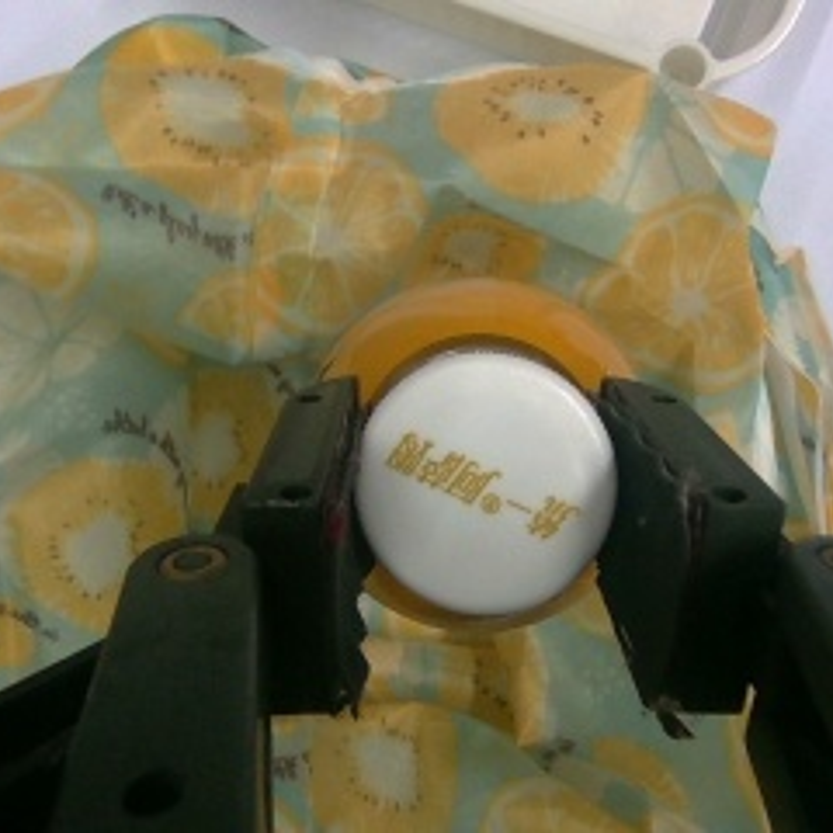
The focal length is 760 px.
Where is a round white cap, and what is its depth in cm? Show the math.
Location: (487, 484)
Endpoints: (485, 352), (485, 612)
Apparent size = 612 - 352 = 260 px
Actual size ≈ 3.2 cm
Depth = focal length × actual size / apparent size = 760 × 3.2 / 260 = 9.4 cm
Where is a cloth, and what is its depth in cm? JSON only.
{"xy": [74, 268], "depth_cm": 15.9}
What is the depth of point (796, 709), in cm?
6.8
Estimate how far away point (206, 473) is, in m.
0.220
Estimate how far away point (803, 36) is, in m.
0.240
